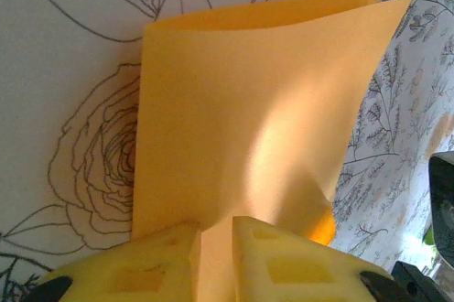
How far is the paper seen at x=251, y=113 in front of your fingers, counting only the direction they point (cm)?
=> Around 0.8 centimetres forward.
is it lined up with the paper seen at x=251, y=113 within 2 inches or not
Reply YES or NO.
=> YES
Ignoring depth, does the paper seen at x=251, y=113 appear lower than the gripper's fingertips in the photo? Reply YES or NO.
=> NO.
